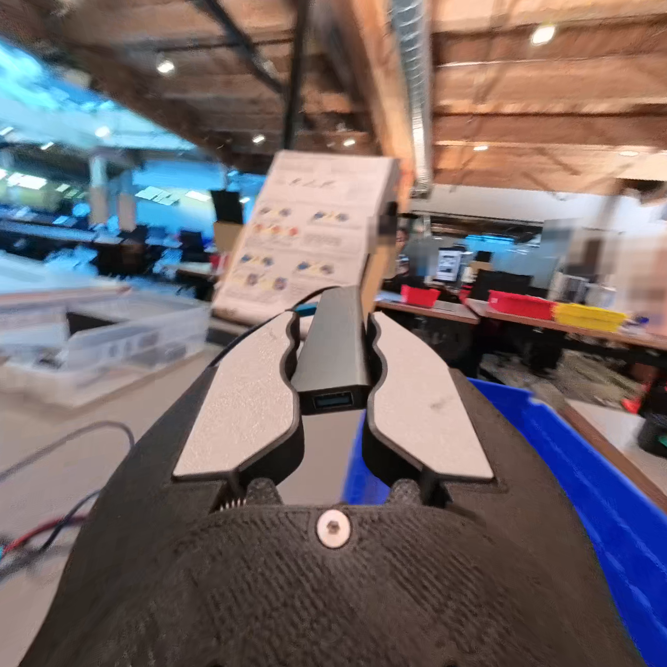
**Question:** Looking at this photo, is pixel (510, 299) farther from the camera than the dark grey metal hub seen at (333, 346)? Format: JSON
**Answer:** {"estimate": true}

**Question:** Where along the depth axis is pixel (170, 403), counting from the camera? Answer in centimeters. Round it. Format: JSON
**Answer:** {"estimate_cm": 41}

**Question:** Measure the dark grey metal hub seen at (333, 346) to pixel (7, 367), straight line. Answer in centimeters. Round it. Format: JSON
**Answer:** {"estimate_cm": 48}

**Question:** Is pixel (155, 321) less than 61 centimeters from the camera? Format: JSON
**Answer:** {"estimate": true}

